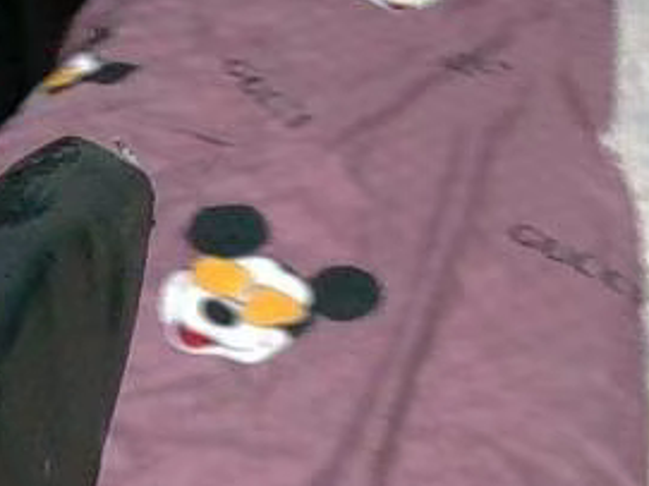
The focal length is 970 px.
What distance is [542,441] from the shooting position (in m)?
0.553

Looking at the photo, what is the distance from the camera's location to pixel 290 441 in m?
0.544

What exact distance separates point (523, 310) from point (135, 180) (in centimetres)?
56.1

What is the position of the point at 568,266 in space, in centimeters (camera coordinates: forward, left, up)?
(67.7, -17.0, -1.7)

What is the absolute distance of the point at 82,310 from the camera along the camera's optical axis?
83 millimetres

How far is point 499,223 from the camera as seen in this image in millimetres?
701

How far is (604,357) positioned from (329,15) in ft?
1.498

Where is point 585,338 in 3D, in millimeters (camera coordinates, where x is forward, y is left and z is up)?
(627, -168, -61)

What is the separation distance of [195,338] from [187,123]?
0.233 metres

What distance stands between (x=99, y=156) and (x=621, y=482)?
50.5cm

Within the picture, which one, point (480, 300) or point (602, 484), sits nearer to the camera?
point (602, 484)

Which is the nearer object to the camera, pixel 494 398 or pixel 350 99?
pixel 494 398

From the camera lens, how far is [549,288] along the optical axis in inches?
25.83

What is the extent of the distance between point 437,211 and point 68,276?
64.0 cm

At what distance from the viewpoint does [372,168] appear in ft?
2.452

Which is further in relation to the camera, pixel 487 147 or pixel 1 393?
pixel 487 147

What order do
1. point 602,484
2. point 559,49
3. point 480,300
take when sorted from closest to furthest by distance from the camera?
point 602,484 → point 480,300 → point 559,49

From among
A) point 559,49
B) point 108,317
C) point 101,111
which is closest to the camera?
point 108,317

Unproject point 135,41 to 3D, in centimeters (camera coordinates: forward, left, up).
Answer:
(86.2, 16.6, 17.7)

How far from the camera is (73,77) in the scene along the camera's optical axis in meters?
0.820

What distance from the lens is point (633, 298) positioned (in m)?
0.676

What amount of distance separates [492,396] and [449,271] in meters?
0.109

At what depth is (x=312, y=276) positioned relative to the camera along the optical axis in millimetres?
651
